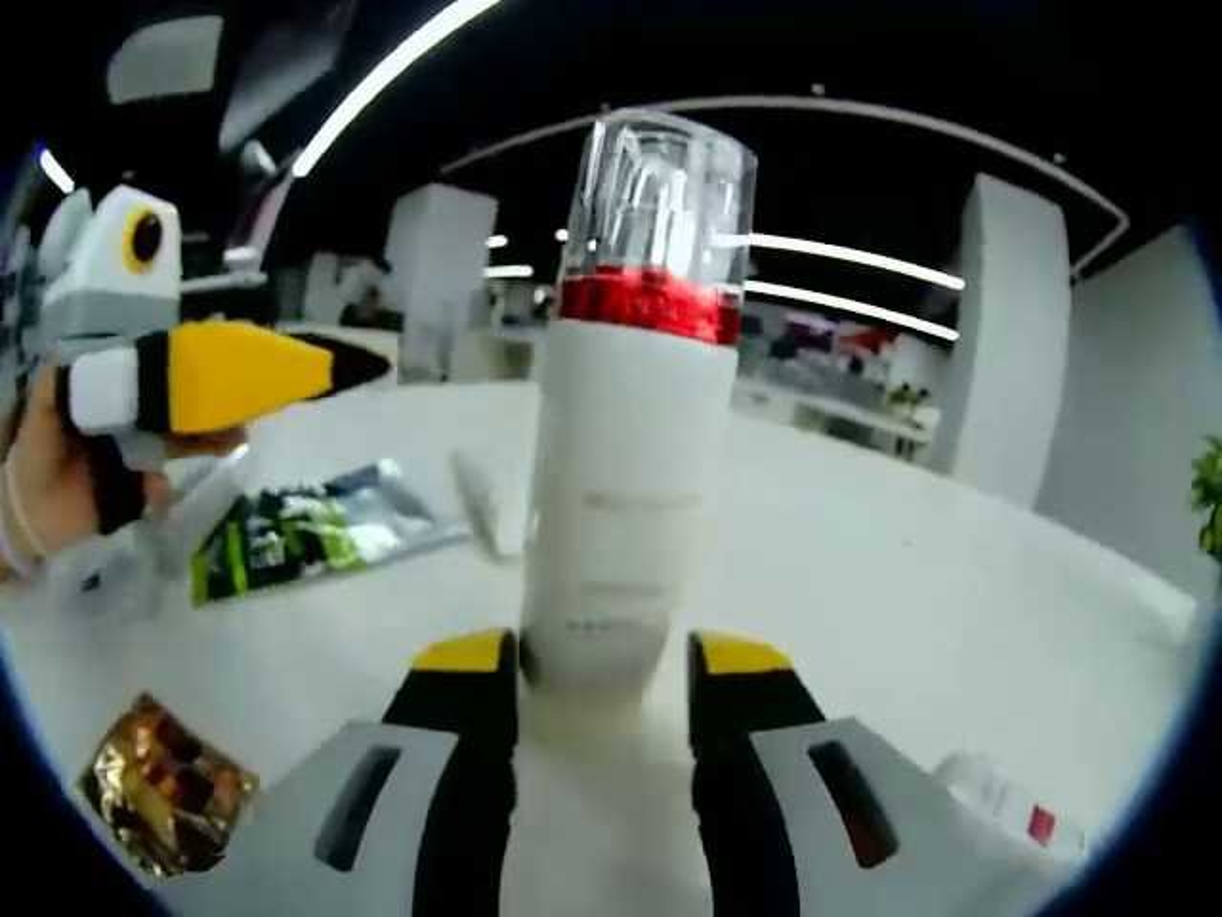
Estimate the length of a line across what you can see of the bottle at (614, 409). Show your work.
Physical span ≈ 3.8 cm
Opposite edges: (543, 397), (723, 429)
Span in pixels = sqrt((723 - 543)^2 + (429 - 397)^2) = 183 px
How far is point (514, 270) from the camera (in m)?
4.813
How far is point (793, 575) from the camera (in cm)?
21.7
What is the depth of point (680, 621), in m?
0.168
